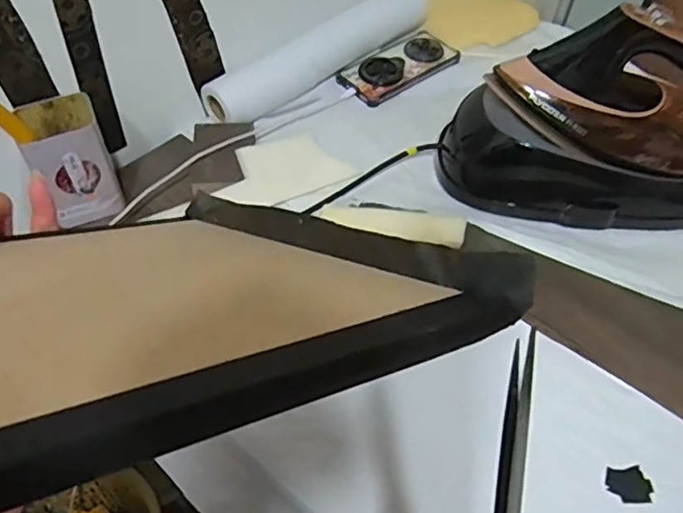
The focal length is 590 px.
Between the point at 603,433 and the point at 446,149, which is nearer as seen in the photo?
the point at 603,433

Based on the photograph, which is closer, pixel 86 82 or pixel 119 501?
pixel 86 82

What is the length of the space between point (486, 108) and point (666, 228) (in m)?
0.232

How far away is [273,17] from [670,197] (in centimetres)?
51.7

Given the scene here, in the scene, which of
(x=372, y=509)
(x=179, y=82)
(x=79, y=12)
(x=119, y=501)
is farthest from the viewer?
(x=119, y=501)

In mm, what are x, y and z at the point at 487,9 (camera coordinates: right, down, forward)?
(214, -363, 865)

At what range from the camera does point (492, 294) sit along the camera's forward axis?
0.190 meters

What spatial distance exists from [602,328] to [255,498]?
0.352 meters

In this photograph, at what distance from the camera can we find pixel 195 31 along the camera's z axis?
665 mm

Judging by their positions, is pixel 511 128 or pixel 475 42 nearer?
pixel 511 128

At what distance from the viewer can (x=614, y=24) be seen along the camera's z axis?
533mm

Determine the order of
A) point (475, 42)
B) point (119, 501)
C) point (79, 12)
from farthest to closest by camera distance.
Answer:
point (119, 501) → point (475, 42) → point (79, 12)

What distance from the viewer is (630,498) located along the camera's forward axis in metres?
0.459

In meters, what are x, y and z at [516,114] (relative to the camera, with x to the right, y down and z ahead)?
(0.178, -0.145, 0.600)

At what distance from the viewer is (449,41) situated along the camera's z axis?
0.857m

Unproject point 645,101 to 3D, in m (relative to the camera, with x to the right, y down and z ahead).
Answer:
(0.302, -0.154, 0.583)

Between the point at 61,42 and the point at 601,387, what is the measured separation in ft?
1.930

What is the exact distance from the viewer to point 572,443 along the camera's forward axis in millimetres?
489

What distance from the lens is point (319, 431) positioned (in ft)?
1.579

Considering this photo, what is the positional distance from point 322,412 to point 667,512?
27.5cm

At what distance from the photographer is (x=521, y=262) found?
185mm

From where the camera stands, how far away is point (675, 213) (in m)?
0.636

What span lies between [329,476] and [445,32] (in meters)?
0.652
